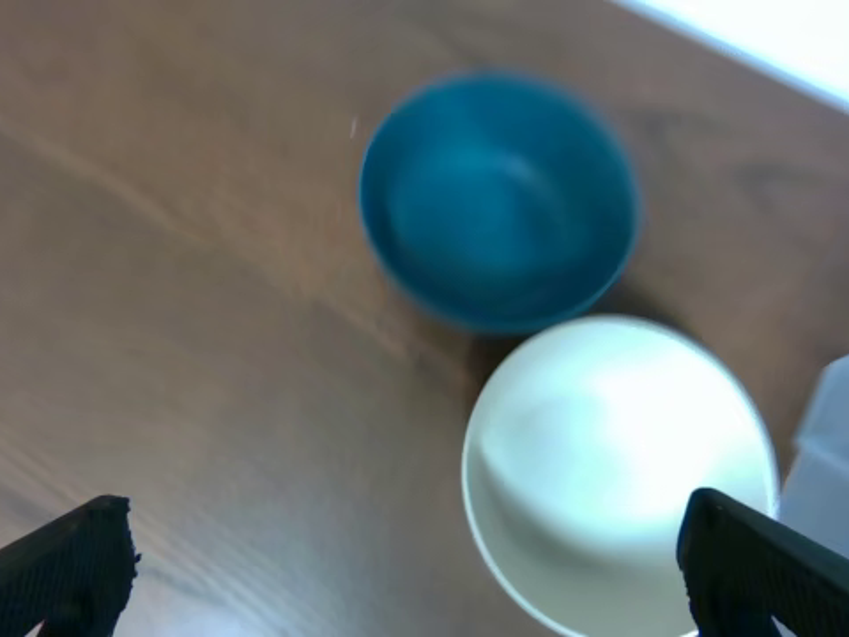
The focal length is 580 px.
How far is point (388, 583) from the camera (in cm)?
34.0
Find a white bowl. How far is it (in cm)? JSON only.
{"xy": [616, 425], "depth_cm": 37.0}
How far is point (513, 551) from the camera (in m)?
0.327
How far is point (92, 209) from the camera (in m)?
0.395
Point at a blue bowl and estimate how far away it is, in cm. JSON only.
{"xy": [499, 202], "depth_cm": 40.9}
